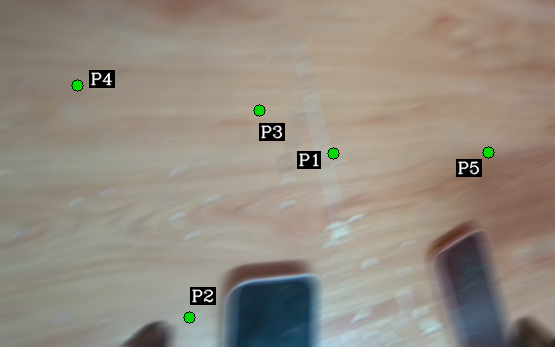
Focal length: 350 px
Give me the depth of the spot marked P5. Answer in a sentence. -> The image puts the spot marked P5 at a depth of 40.0 centimetres.
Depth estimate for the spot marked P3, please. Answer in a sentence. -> From the lens, the spot marked P3 is about 30.9 centimetres away.
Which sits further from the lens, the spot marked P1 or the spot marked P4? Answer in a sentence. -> Between the spot marked P4 and the spot marked P1, the more distant from the lens is the spot marked P1.
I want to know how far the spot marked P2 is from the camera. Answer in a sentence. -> The spot marked P2 appears at a camera distance of 28.4 centimetres.
